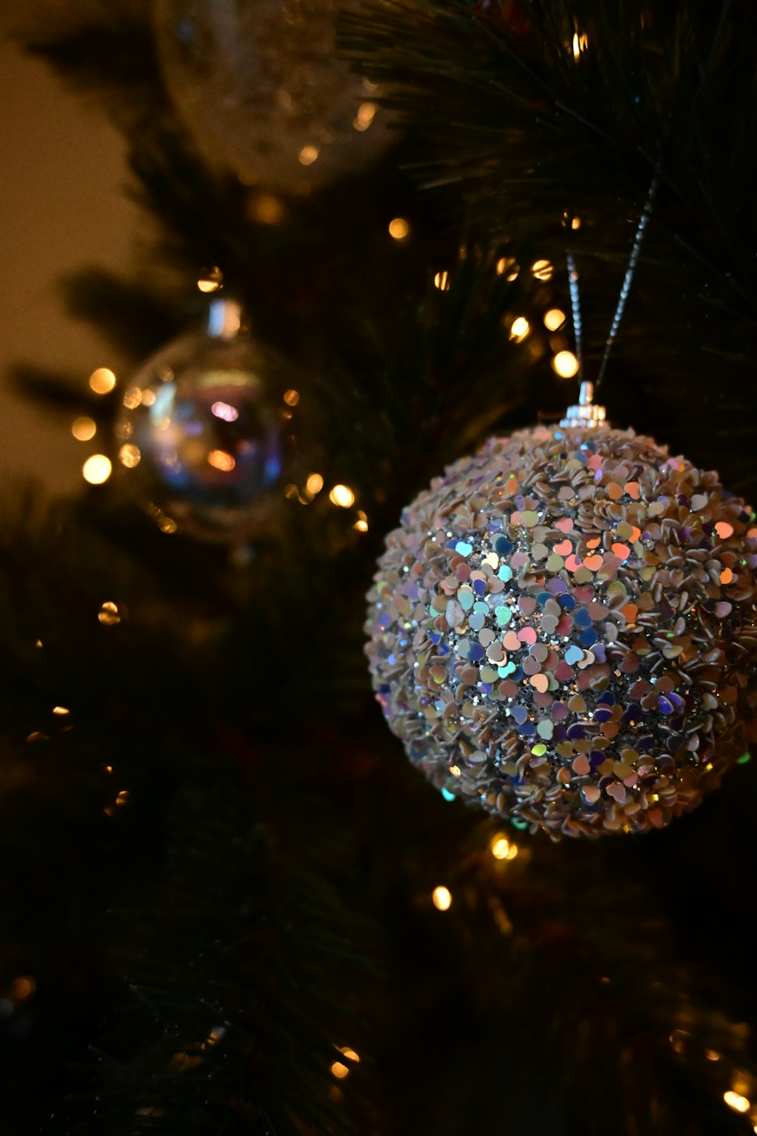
The beaded hanging string at (x=615, y=323) lies at a distance from the blurred silver bauble at (x=209, y=432) of about 134 mm.
The estimated length of the beaded hanging string is 52 mm.
The breadth of the blurred silver bauble at (x=209, y=432) is about 68 mm.
Out of the beaded hanging string and the blurred silver bauble at (x=209, y=432), closest to the camera is the beaded hanging string.
